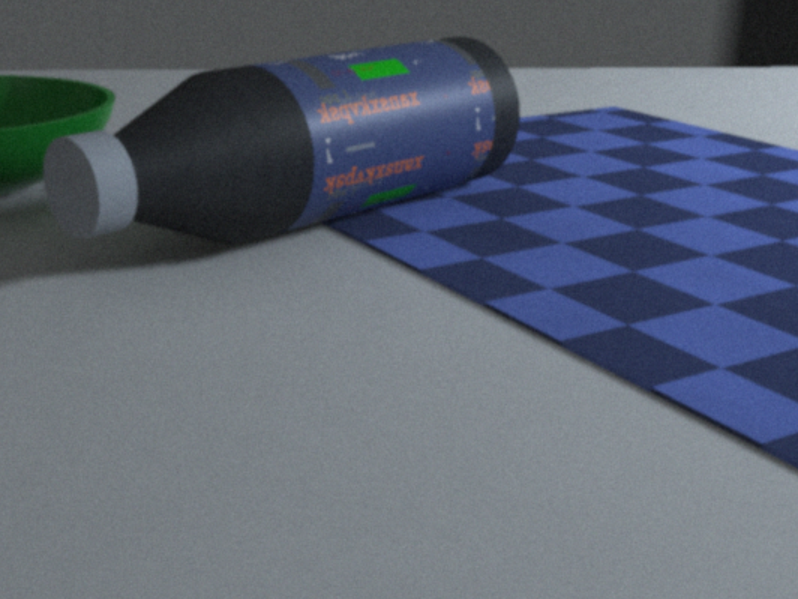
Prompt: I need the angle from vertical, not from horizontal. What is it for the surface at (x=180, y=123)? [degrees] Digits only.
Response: 51

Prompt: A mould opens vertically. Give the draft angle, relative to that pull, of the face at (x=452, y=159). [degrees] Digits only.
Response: 21

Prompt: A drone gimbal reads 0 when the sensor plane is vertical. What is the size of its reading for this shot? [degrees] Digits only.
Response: 20

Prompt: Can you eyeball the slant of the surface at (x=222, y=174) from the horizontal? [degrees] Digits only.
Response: 87

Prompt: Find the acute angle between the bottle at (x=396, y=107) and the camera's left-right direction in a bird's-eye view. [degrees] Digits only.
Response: 47

